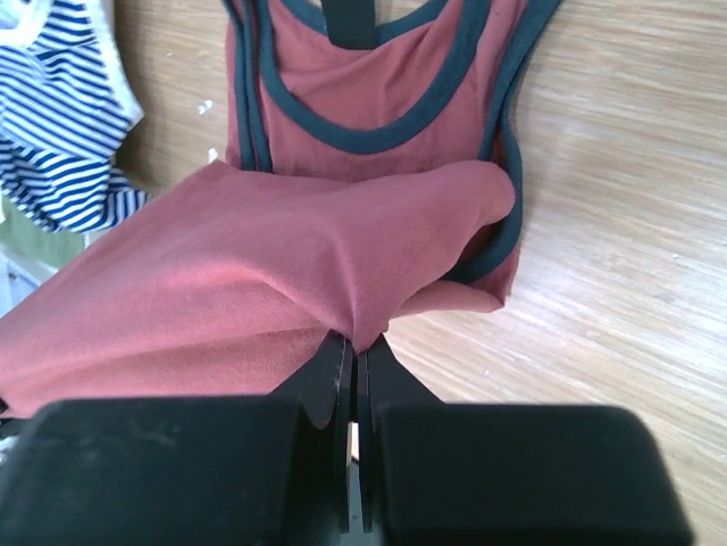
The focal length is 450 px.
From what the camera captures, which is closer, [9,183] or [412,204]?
[412,204]

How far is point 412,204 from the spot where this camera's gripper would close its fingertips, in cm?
6.2

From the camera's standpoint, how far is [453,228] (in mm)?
188

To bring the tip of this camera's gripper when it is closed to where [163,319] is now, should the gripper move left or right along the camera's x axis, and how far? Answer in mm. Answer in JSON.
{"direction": "left", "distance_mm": 73}

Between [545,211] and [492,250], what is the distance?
0.131ft

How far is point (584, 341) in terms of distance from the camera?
28.2 cm

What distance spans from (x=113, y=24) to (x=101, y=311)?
0.331 m

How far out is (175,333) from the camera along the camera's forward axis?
0.164 meters

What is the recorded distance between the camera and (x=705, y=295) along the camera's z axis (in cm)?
24.3

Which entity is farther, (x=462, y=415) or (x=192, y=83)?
(x=192, y=83)

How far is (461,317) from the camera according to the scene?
12.62 inches

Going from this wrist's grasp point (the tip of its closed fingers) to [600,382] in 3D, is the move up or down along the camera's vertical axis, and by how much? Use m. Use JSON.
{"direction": "down", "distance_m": 0.053}

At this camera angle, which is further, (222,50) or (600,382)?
(222,50)

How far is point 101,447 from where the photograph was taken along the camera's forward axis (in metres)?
0.032

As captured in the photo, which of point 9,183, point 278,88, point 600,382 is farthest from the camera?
point 9,183

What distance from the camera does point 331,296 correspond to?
132 millimetres

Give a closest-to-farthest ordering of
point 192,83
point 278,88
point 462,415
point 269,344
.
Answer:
point 462,415 < point 269,344 < point 278,88 < point 192,83

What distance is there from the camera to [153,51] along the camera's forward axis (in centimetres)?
40.6

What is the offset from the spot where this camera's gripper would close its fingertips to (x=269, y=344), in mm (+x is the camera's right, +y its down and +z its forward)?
(-31, 7, 6)

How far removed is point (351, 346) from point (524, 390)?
0.776 ft

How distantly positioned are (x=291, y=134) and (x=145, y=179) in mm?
206

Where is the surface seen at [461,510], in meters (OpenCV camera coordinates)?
(0.006, 0.016, 0.030)

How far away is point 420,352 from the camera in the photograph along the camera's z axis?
0.346m

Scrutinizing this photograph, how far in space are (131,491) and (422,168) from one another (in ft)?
0.946

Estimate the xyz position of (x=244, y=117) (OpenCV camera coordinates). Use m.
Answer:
(-0.096, -0.123, 0.353)

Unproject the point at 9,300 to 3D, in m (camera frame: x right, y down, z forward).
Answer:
(-0.562, 0.045, 0.696)

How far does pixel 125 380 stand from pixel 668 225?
28.0cm
